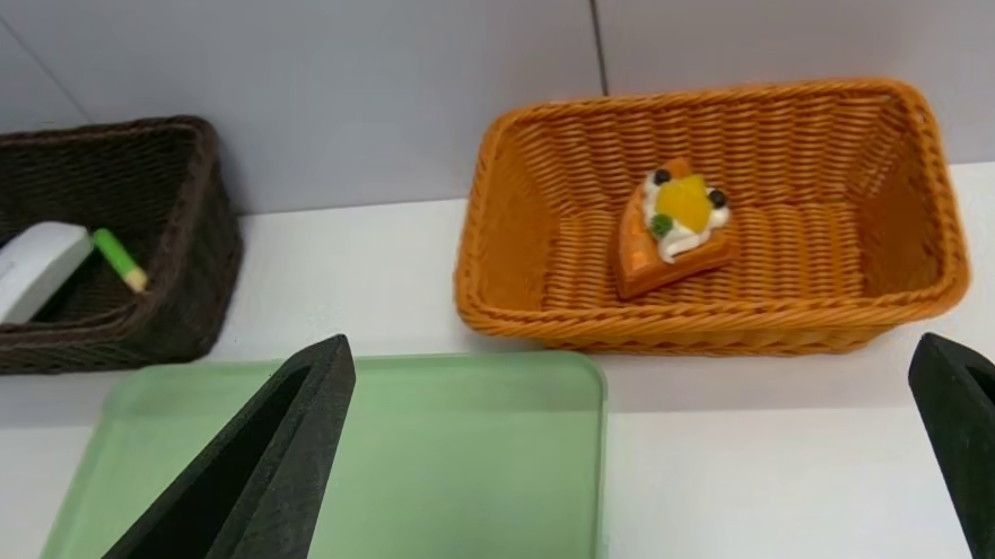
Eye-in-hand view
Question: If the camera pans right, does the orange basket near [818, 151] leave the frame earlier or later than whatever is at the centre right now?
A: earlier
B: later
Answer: B

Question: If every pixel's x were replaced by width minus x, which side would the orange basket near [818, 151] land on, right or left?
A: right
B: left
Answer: B

